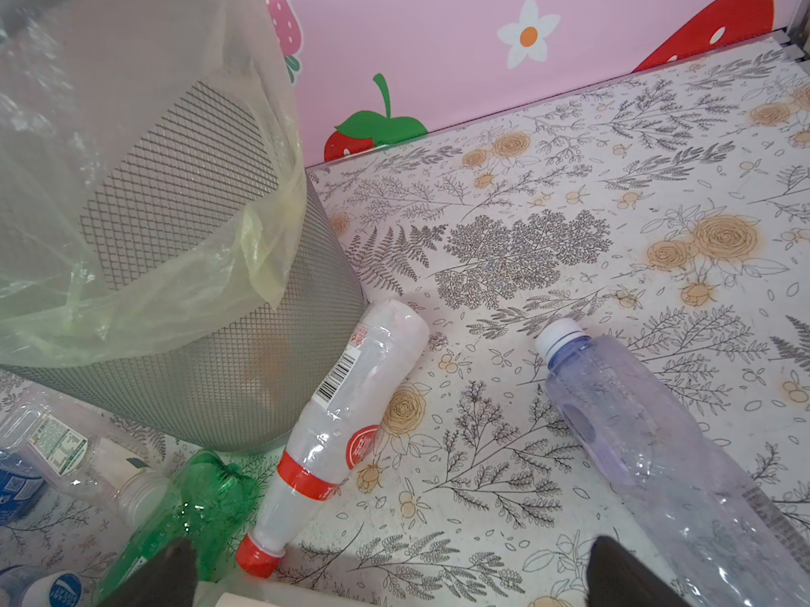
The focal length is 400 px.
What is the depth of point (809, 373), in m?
0.251
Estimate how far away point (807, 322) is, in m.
0.266
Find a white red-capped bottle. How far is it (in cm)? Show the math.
Location: (332, 436)
Endpoints: (297, 423), (363, 458)
Span in pixels = sqrt((363 - 297)**2 + (458 - 423)**2) = 75 px
Actual span ~ 5.3 cm
Distance from the camera = focal length * actual span / span in pixels = 400 * 5.3 / 75 = 28.3 cm
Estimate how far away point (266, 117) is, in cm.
20.3
